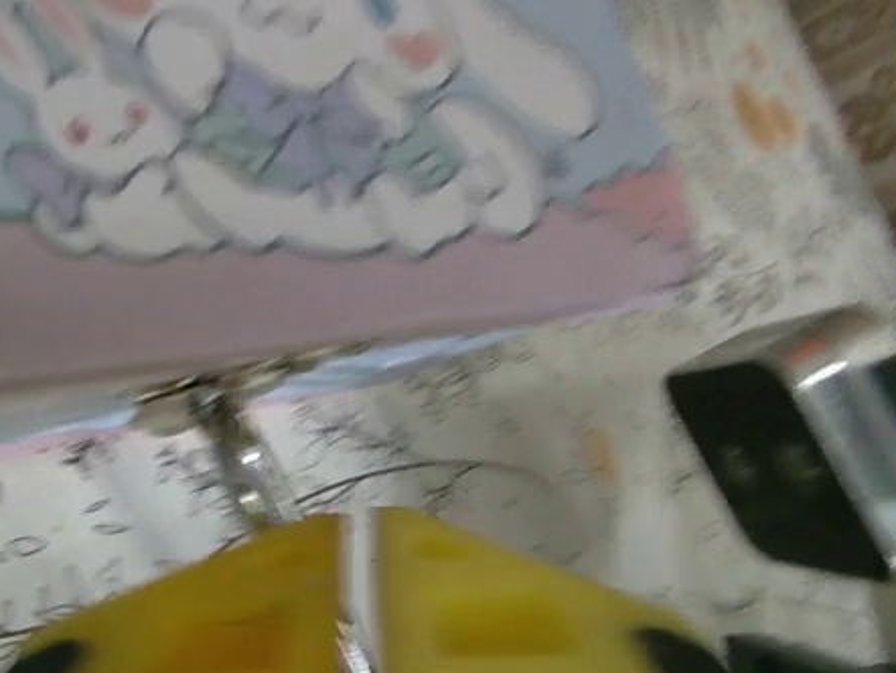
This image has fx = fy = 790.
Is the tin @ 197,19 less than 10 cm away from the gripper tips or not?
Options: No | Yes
Yes
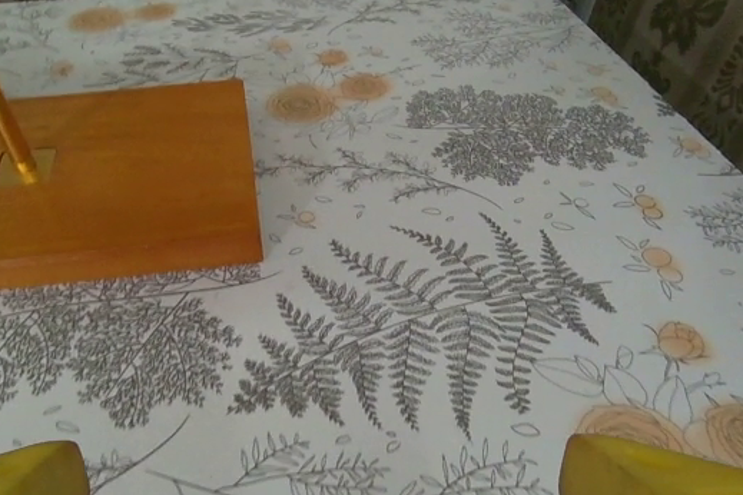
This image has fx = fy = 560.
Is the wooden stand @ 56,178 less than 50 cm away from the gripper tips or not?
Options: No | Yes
Yes
